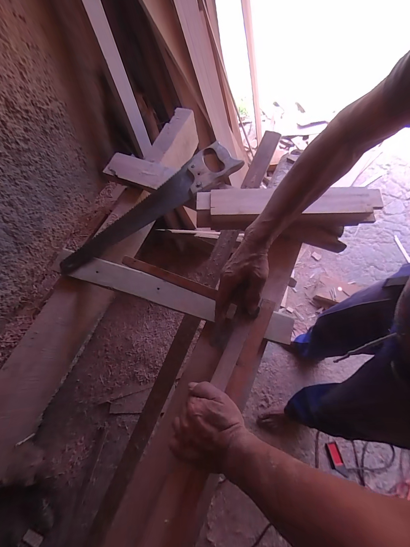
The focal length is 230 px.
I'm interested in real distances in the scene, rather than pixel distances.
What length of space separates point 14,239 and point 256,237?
2.211 ft

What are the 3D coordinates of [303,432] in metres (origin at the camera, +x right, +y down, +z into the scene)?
(0.417, 0.672, 0.966)

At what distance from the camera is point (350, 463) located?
3.018ft

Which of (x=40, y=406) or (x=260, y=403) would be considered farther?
(x=260, y=403)

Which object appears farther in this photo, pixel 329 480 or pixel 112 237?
pixel 112 237

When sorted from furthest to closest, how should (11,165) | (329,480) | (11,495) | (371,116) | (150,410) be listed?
(11,495) → (150,410) → (11,165) → (371,116) → (329,480)

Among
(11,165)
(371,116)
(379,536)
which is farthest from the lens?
(11,165)

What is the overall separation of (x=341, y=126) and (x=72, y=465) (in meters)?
1.384

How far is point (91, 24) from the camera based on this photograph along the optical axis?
603 millimetres

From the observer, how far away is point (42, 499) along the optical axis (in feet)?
2.918

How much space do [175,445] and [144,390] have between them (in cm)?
78.1

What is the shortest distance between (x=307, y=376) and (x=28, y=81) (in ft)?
4.685

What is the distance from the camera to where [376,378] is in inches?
18.50

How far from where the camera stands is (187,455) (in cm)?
33.7

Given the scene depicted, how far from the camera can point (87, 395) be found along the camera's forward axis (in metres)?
1.050

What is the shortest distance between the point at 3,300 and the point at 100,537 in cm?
80.7

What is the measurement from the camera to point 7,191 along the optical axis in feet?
1.983

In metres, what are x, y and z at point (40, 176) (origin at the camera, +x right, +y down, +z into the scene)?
(-0.469, -0.276, 0.670)

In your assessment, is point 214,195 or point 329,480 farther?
point 214,195

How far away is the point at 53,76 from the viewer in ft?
2.021

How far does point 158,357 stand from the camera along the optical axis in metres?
1.114

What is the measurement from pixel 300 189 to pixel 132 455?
2.844 ft

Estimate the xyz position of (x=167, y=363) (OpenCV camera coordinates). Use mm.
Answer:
(-115, 277, 708)
